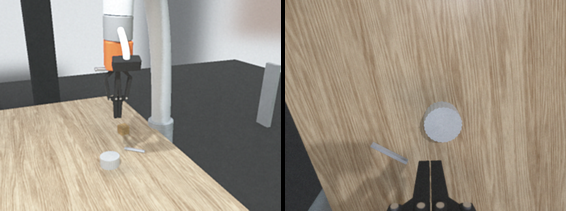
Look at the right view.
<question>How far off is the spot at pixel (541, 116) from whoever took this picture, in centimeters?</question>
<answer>31.7 centimeters or so.</answer>
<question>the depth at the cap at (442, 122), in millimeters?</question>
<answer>288 millimeters or so.</answer>
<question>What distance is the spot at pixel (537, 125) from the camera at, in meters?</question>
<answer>The camera is 0.321 meters from the spot at pixel (537, 125).</answer>
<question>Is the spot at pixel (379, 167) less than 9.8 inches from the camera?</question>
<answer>No</answer>
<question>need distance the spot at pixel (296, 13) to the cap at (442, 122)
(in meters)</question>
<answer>It comes to 0.235 meters.</answer>
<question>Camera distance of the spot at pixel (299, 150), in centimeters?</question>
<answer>It's about 138.6 centimeters away.</answer>
